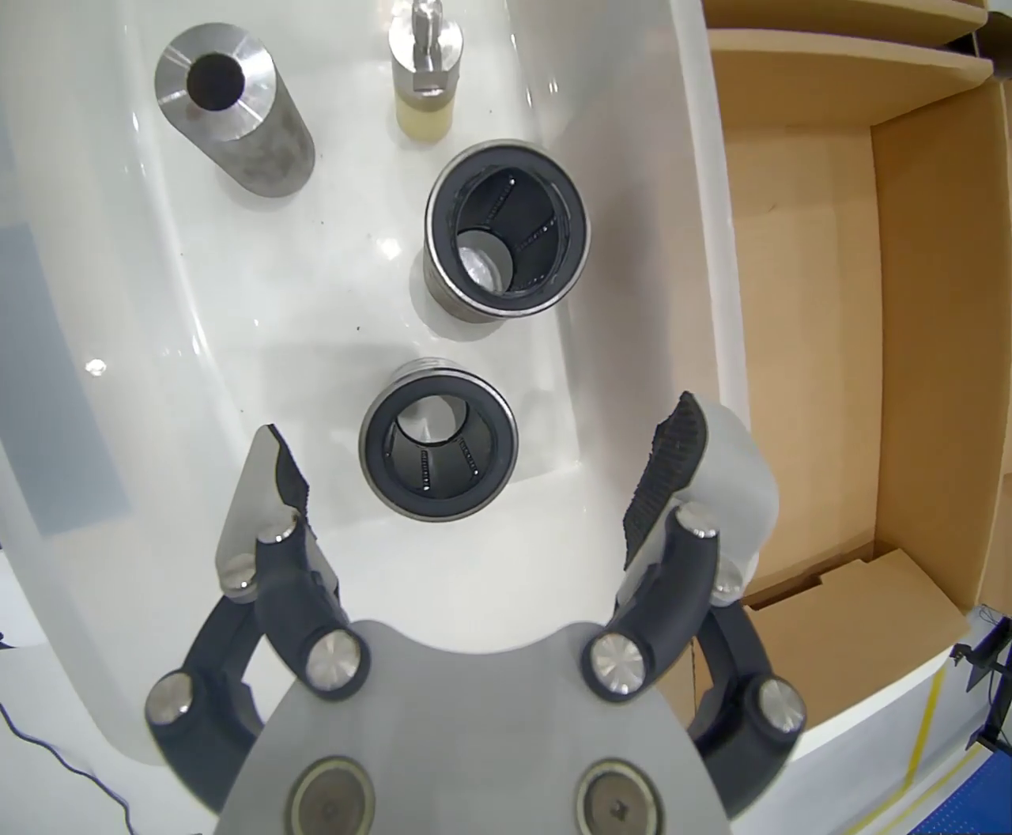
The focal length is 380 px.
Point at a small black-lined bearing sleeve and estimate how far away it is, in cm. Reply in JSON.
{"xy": [439, 439], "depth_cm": 19.5}
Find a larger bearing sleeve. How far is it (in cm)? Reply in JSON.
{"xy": [506, 229], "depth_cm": 16.3}
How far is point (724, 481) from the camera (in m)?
0.08
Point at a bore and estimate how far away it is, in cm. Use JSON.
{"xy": [215, 81], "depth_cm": 11.3}
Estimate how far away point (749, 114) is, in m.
0.17
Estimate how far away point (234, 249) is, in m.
0.16
